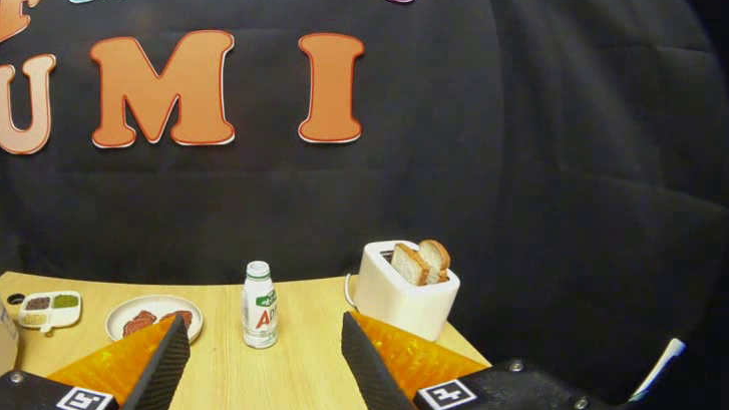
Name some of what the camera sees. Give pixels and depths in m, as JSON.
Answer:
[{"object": "small bottle", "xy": [260, 316], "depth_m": 0.455}, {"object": "wooden table", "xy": [257, 393], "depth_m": 0.385}, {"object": "small divided dish", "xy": [46, 307], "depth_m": 0.410}, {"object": "toaster", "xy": [400, 298], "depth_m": 0.475}]

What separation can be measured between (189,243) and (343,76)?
0.615 meters

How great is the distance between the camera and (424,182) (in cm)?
89.1

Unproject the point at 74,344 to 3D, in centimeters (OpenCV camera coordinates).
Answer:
(-49.3, 32.5, 36.2)

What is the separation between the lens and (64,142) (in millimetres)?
524

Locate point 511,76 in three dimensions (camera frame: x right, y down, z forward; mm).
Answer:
(482, -404, 838)

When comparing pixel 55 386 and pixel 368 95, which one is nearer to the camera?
pixel 55 386

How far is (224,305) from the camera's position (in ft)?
1.998

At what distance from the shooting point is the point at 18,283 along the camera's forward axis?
0.448 meters

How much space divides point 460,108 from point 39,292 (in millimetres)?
1256

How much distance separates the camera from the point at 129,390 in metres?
0.064

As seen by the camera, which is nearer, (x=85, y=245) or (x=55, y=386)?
(x=55, y=386)

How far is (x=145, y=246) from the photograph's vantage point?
0.690 meters

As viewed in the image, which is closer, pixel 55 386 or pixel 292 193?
pixel 55 386

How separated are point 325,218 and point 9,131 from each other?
947 mm

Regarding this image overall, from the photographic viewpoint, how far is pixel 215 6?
1.826 ft

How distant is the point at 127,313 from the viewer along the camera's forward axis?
0.501 metres

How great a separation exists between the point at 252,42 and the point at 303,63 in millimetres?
134
